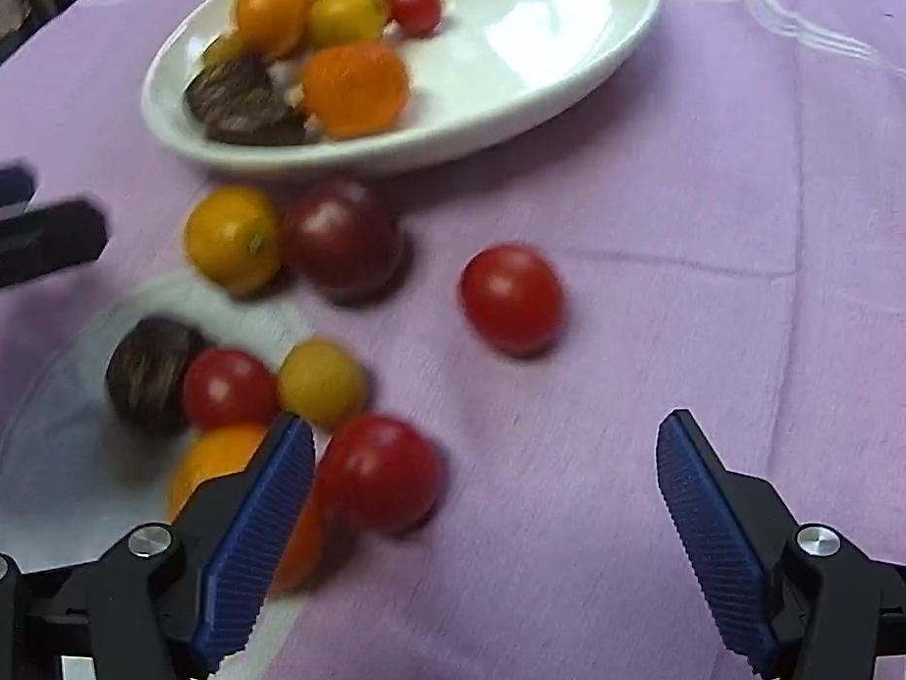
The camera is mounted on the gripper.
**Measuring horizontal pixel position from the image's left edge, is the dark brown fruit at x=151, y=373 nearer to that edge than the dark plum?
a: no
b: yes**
b

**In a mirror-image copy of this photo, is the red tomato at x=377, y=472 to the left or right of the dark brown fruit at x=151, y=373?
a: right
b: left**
b

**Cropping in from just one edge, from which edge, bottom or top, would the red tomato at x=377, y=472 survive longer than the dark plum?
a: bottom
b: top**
b

